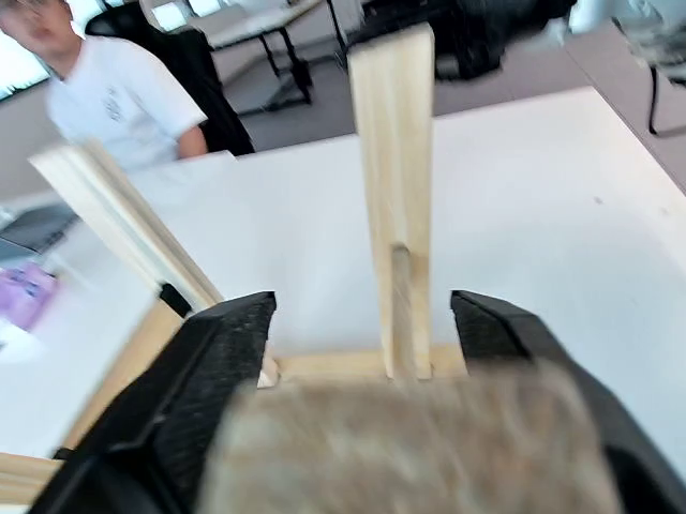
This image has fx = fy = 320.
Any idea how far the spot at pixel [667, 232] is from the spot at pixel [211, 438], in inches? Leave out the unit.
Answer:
16.8
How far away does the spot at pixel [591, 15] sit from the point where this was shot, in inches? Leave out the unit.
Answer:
7.9
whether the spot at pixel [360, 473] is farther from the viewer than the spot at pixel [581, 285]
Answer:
No.
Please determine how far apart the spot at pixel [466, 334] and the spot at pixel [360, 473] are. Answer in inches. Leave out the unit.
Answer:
2.3
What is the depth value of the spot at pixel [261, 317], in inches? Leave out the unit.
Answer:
3.8
